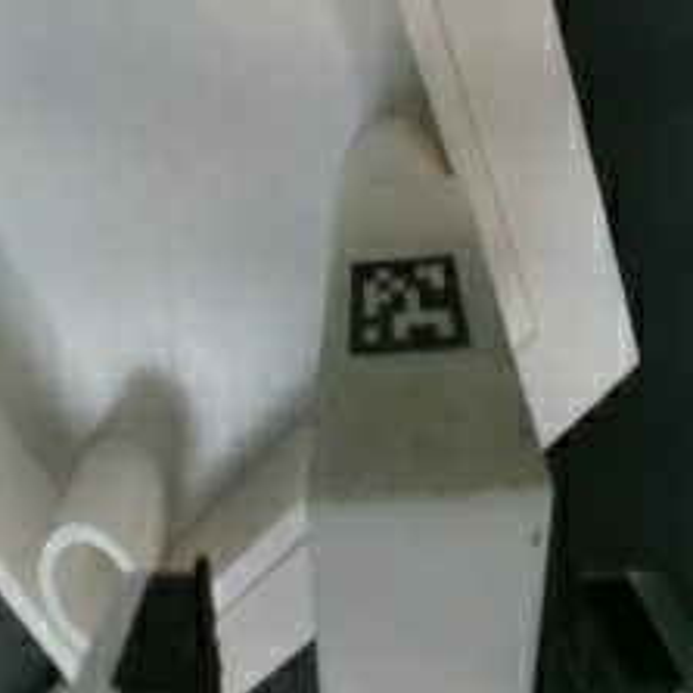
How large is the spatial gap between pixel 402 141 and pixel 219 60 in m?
0.053

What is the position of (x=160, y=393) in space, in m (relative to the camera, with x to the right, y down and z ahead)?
(-0.064, 0.009, 0.169)

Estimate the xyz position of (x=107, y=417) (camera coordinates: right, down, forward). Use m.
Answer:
(-0.083, 0.014, 0.172)

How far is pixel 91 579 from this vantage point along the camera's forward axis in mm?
173

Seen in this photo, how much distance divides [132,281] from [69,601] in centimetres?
6.6

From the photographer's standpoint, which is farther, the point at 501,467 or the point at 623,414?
the point at 623,414

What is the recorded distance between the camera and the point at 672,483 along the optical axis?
17.9cm

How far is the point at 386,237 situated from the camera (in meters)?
0.104

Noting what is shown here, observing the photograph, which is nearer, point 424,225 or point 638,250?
point 424,225

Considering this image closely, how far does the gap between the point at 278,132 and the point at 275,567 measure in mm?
76

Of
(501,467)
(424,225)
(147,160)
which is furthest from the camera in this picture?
(147,160)

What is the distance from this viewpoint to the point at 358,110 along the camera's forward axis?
140 mm

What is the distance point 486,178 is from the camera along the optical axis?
0.118 meters

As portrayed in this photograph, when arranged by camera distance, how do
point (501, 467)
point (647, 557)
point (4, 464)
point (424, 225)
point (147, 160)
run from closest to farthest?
1. point (501, 467)
2. point (424, 225)
3. point (147, 160)
4. point (4, 464)
5. point (647, 557)

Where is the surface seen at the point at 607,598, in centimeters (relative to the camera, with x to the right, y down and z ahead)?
(4.0, 2.2, 7.6)

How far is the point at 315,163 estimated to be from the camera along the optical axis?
0.145m

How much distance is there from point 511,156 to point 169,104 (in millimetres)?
94

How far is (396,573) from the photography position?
67 mm

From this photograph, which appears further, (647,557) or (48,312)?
(647,557)

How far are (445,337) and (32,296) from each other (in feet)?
0.465

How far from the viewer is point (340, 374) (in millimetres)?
79

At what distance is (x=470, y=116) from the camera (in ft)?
0.376

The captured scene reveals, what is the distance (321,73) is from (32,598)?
0.444 feet
